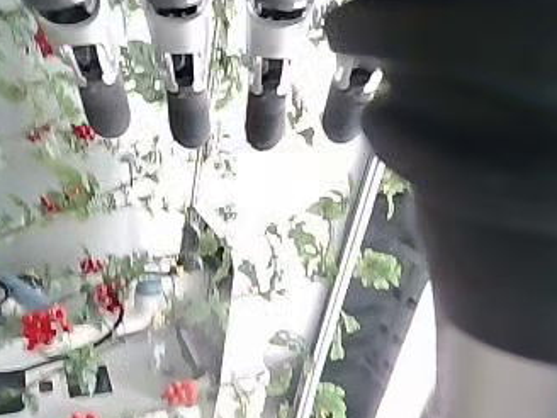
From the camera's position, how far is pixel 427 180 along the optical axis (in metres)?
0.077

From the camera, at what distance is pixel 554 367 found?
0.250 ft

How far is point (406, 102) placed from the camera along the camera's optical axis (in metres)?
0.074

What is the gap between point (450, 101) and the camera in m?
0.069

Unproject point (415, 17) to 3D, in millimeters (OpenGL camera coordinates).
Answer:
(15, 21, -67)

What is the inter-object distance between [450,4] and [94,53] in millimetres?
112

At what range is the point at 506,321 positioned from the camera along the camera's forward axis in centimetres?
7.7

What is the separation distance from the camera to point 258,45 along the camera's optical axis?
6.52 inches

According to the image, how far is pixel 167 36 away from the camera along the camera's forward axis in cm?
16.2

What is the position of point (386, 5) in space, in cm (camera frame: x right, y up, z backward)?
(1.3, 2.4, -6.9)

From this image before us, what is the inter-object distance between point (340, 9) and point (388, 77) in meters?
0.013

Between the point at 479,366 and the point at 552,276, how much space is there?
23 millimetres

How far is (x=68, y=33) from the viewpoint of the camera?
138mm

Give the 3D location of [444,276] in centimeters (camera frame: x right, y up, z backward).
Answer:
(2.5, -1.0, -8.3)

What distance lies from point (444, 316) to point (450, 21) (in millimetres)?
46

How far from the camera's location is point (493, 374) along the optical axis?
0.084 m
